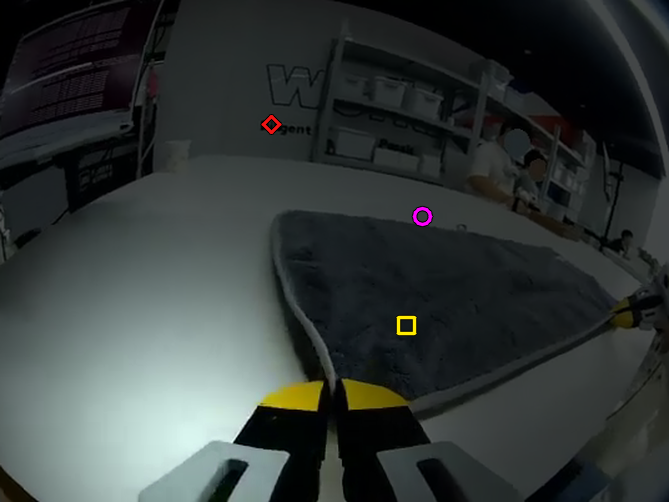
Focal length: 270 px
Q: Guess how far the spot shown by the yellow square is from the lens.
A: 0.178 metres
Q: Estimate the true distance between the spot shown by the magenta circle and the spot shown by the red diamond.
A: 2.463 metres
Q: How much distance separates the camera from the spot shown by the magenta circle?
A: 0.534 metres
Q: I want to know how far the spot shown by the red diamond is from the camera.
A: 2.484 metres
